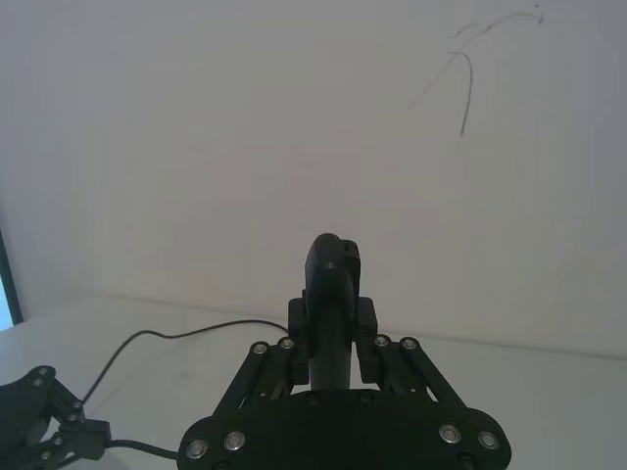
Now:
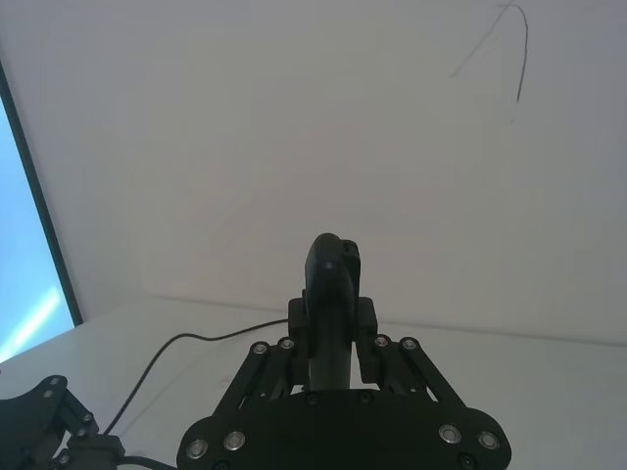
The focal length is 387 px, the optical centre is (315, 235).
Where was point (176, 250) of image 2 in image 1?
[136, 249]
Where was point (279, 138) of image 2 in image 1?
[249, 148]
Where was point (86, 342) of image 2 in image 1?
[37, 339]
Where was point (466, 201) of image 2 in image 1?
[416, 217]
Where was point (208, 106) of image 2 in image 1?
[180, 111]
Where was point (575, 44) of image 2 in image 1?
[509, 91]
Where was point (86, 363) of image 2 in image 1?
[38, 360]
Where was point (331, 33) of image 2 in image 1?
[304, 57]
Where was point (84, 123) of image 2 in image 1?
[45, 116]
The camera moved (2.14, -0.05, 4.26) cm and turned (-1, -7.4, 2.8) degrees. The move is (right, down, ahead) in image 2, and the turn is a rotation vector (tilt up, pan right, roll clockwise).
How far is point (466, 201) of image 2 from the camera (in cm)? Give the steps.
Same point in image 1: (416, 217)
Lens distortion: small
With the camera's turn undone = (416, 217) rotated by (1, 7.4, -2.8) degrees = (470, 203)
Shift in x = 470 - 466 = 4 px, too small to triangulate
Depth by eye ≈ 51.3 cm
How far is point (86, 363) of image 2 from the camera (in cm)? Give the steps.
Same point in image 1: (38, 360)
Lens distortion: small
With the camera's turn undone = (38, 360) rotated by (1, 7.4, -2.8) degrees = (114, 354)
Shift in x = 114 - 86 = 28 px
Pixels from centre = 114 - 315 = -201 px
Depth = (focal length · move right - pixels from centre · move ahead) / shift = (387 · 2.14 - (-201) · 4.26) / 28 = (828.18 - (-856.26)) / 28 = 1684.44 / 28 = 60.2 cm
